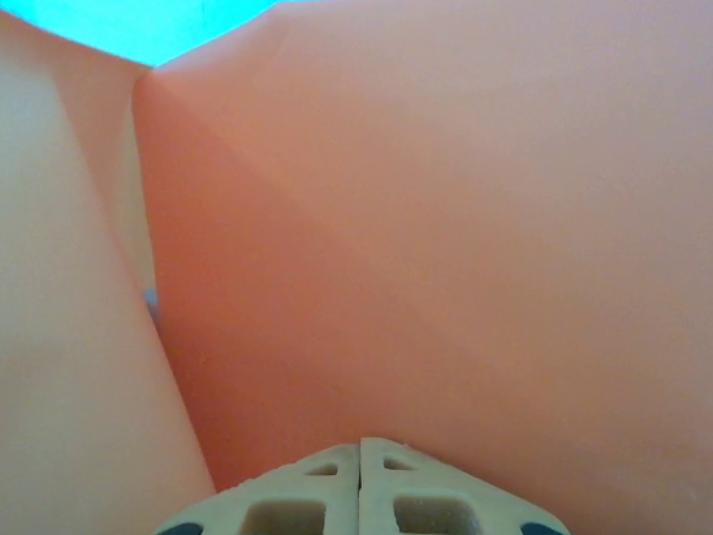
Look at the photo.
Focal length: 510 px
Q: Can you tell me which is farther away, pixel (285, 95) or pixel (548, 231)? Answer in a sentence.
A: My answer is pixel (285, 95).
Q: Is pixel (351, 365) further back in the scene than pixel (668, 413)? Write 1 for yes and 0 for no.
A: 1
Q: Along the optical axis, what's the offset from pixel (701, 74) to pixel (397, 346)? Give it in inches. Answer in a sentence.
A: Pixel (397, 346) sits 1.1 inches further back.
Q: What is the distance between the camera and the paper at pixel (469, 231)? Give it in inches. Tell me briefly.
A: Looks like 3.5 inches.
